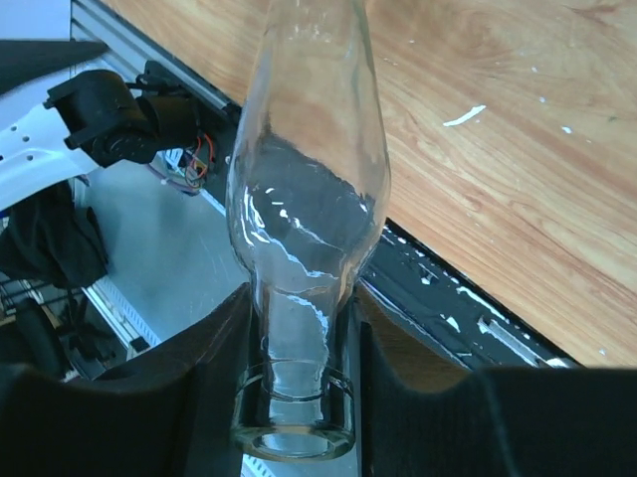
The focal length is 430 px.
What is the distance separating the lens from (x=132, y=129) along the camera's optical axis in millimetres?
422

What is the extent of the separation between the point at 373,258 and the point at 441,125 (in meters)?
0.143

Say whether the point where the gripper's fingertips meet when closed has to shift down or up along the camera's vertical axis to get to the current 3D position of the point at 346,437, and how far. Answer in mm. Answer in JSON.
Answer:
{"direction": "down", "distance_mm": 28}

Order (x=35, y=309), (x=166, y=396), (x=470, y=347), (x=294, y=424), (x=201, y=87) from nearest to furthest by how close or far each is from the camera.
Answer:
1. (x=166, y=396)
2. (x=294, y=424)
3. (x=470, y=347)
4. (x=201, y=87)
5. (x=35, y=309)

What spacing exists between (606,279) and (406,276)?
15.8 cm

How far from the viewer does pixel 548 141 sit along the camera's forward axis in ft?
0.965

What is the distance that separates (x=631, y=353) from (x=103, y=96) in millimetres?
492

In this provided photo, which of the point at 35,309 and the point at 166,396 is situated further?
the point at 35,309

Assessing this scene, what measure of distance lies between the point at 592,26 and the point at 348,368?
278mm

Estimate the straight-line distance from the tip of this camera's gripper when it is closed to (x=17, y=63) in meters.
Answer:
0.182

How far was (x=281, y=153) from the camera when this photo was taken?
11.4 centimetres

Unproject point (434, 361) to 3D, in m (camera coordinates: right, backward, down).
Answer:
(0.022, -0.080, 0.023)

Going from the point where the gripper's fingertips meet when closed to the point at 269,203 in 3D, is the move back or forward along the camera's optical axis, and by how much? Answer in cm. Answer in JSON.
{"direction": "back", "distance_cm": 3.8}

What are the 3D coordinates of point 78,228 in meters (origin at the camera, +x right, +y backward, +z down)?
(-0.442, -0.785, -0.019)

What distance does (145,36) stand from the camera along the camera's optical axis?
1.794 feet

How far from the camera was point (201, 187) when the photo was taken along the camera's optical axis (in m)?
0.555

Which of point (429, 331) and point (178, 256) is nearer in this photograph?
point (429, 331)

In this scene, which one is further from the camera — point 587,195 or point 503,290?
point 503,290

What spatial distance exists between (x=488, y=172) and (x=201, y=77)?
0.351 meters

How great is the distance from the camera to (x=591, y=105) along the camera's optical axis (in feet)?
0.897

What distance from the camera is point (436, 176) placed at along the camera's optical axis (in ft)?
1.161

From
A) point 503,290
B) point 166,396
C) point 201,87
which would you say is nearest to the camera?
point 166,396

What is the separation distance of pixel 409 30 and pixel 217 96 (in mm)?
248

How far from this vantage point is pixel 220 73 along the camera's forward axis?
479 millimetres

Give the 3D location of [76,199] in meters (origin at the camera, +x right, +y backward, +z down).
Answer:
(-0.461, -0.812, -0.075)

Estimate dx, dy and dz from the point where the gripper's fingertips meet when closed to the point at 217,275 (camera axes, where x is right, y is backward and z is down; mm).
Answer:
(-134, -442, 33)

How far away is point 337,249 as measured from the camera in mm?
112
